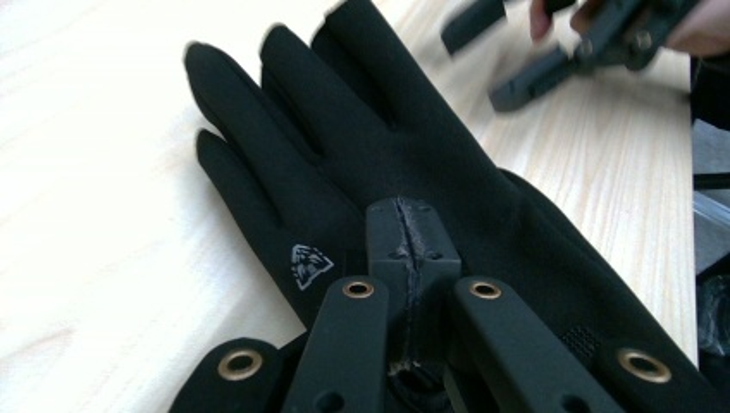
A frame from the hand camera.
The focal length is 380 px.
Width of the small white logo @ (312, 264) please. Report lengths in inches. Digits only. 0.5
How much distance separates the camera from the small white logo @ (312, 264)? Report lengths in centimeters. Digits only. 13.6
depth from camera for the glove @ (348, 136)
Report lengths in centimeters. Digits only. 17.9
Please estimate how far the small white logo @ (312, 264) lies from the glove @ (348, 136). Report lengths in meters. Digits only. 0.070
